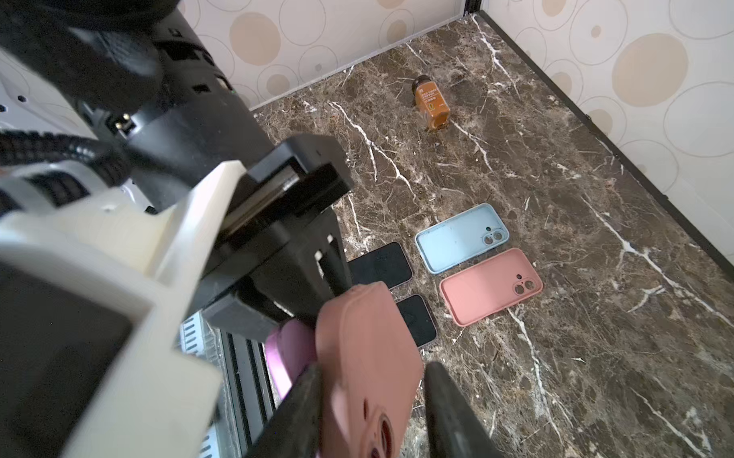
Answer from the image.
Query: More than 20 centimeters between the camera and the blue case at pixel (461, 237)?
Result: yep
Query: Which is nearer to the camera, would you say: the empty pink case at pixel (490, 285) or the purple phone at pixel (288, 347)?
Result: purple phone
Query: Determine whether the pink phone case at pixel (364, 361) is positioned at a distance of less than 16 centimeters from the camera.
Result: yep
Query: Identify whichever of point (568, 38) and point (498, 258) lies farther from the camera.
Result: point (568, 38)
